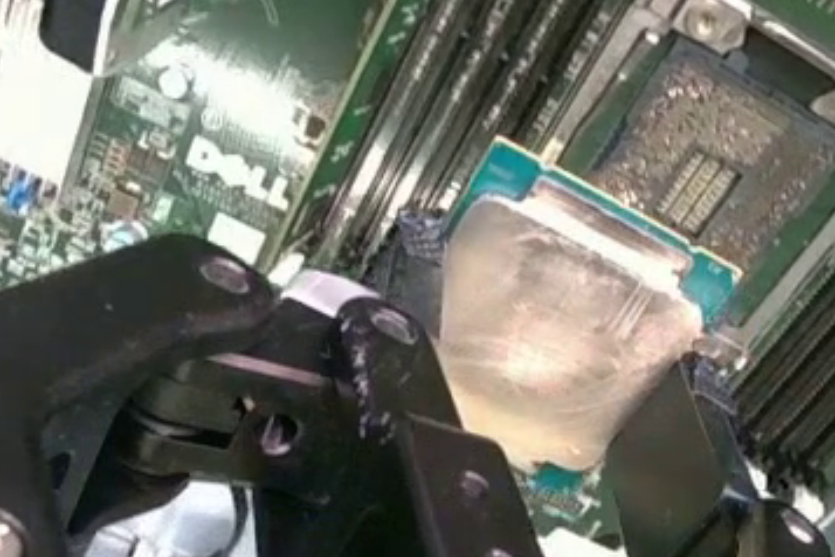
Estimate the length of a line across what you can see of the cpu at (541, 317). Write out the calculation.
Physical size ≈ 3.9 cm
Opposite edges: (442, 261), (651, 380)
Apparent size = √((651 − 442)² + (380 − 261)²) = 241 px
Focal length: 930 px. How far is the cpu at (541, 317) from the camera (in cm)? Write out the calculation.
Depth = focal length × physical size ÷ apparent size = 930 × 3.9 ÷ 241 = 15.0 cm
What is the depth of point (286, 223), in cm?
19.8
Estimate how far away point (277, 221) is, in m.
0.234
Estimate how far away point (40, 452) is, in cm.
7.1
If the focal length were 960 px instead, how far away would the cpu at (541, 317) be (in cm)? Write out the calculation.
Depth = focal length × physical size ÷ apparent size = 960 × 3.9 ÷ 241 = 15.5 cm
